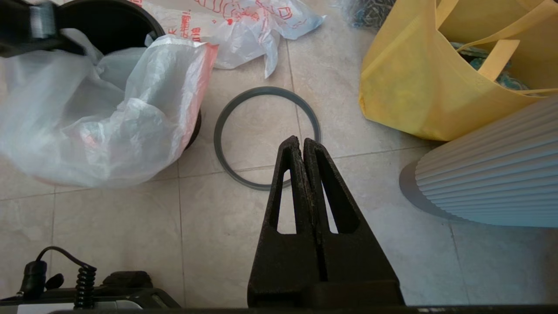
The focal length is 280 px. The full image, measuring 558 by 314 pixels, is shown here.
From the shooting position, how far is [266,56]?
67.8cm

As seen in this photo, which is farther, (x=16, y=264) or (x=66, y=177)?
(x=16, y=264)

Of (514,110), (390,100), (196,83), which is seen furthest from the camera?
(390,100)

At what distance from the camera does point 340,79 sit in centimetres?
70.9

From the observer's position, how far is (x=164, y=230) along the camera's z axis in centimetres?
64.9

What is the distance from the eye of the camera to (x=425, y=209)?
0.619 meters

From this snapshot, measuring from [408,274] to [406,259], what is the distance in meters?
0.031

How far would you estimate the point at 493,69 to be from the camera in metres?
0.451

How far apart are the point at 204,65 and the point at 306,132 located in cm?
29.8

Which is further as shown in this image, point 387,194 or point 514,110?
point 387,194

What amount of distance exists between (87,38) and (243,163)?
389 millimetres

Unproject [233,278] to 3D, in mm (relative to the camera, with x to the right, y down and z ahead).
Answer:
(-105, 267, 623)

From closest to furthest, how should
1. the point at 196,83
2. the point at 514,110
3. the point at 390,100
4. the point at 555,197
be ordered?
the point at 555,197
the point at 514,110
the point at 196,83
the point at 390,100

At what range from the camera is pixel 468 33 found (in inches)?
18.98

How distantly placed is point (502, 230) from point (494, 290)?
0.434 feet

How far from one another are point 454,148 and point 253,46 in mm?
481

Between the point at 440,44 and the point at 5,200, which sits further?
the point at 5,200

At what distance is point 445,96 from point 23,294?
2.301 ft

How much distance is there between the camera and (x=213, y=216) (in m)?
0.652

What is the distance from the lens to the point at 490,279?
1.995ft

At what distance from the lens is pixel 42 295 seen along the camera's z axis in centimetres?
39.7

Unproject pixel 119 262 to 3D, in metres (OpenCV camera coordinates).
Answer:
(-0.368, 0.238, 0.635)

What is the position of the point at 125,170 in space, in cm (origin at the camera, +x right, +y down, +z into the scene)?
(-23.0, 1.6, 41.2)
